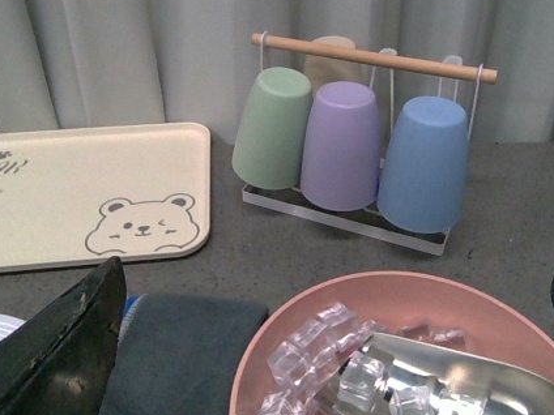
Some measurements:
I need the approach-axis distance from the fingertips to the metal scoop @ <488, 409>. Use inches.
4.0 in
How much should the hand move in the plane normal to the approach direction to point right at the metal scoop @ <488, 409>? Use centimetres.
10.4 cm to the right, then 19.6 cm down
